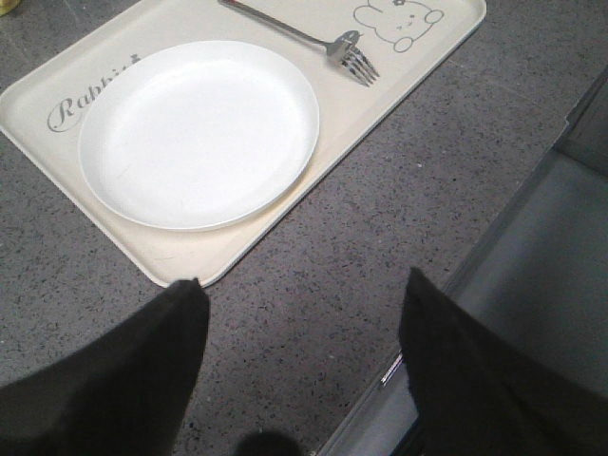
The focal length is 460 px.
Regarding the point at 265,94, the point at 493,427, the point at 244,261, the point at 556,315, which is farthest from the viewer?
the point at 556,315

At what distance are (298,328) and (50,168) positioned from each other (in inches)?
9.15

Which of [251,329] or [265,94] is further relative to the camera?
[265,94]

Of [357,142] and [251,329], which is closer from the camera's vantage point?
[251,329]

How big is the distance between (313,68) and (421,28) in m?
0.106

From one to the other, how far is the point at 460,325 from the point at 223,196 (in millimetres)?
269

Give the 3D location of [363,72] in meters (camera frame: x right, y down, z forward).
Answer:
(0.050, -0.115, 0.399)

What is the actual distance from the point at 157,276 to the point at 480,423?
266 mm

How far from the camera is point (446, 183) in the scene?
1.121 feet

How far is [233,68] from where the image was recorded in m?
0.402

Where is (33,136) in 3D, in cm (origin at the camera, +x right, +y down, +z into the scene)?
(-22.2, -5.8, 38.5)

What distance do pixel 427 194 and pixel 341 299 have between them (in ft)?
0.334

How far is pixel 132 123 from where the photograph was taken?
382 mm

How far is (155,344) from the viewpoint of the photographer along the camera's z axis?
8.9cm

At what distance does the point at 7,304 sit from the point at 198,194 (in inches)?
5.71

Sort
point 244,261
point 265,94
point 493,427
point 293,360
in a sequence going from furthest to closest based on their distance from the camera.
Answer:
point 265,94
point 244,261
point 293,360
point 493,427

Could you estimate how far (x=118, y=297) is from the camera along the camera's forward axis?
1.025ft

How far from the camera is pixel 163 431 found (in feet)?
0.313

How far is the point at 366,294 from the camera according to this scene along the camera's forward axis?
0.995 ft

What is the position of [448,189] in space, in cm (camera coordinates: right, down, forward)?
(10.5, -1.3, 33.9)

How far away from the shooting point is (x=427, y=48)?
1.343ft

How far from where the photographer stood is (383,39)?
418mm

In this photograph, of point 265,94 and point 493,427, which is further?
point 265,94
